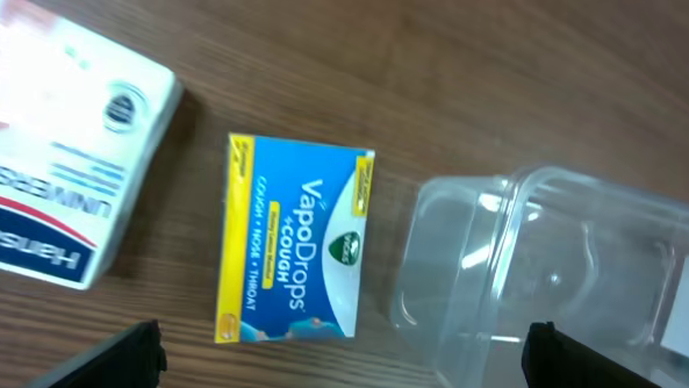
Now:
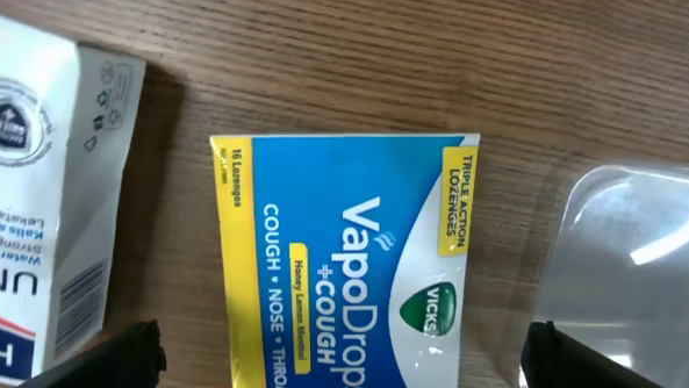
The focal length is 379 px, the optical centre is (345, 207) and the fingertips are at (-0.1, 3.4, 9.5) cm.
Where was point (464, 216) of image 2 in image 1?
[365, 195]
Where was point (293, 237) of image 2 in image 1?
[272, 197]
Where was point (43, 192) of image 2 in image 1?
[131, 151]
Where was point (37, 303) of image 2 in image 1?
[105, 224]
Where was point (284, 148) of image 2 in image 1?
[273, 145]
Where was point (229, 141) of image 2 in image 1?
[241, 137]
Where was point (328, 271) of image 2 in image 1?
[290, 220]
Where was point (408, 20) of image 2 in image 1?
[338, 87]
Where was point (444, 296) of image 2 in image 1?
[353, 241]
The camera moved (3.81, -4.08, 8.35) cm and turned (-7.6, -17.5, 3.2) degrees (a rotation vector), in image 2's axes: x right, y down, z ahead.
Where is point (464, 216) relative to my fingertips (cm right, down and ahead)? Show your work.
Match in image 1: (365, 195)
Lens distortion: small
Without the rotation = (365, 195) rotated by (7.6, 17.5, -3.2) degrees = (486, 137)
Parallax in y = 137 − 216 = -79 px
Pixels from centre = 137 − 207 = -70 px
Depth = (focal length × move down − pixels from centre × move ahead) ÷ parallax = (379 × (-4.08) − (-70) × 8.35) ÷ (-79) = (-1546.32 − (-584.5)) ÷ (-79) = -961.82 ÷ (-79) = 12.2 cm
Right of the camera = (x − centre x) × depth ÷ focal length = (464 − 345) × 12.2 ÷ 379 = 3.8 cm
Down from the camera = (y − centre y) × depth ÷ focal length = (216 − 207) × 12.2 ÷ 379 = 0.3 cm
From the fingertips = (right, down, depth) − fingertips = (3.8, 0.3, 12.2) − (-0.1, 3.4, 9.5) = (3.9, -3.1, 2.7) cm
Is that point where the fingertips would close? no
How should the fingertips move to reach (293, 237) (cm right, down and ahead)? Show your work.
Match in image 1: (272, 197)
Lens distortion: small
Without the rotation = (272, 197) rotated by (7.6, 17.5, -3.2) degrees = (387, 147)
Parallax in x = 387 − 293 = 94 px
Pixels from centre = 387 − 345 = 42 px
Depth = (focal length × move right − pixels from centre × move ahead) ÷ parallax = (379 × 3.81 − 42 × 8.35) ÷ 94 = (1443.99 − 350.7) ÷ 94 = 1093.29 ÷ 94 = 11.6 cm
Right of the camera = (x − centre x) × depth ÷ focal length = (293 − 345) × 11.6 ÷ 379 = -1.6 cm
Down from the camera = (y − centre y) × depth ÷ focal length = (237 − 207) × 11.6 ÷ 379 = 0.9 cm
From the fingertips = (right, down, depth) − fingertips = (-1.6, 0.9, 11.6) − (-0.1, 3.4, 9.5) = (-1.5, -2.5, 2.1) cm
Is that point where the fingertips would close? no
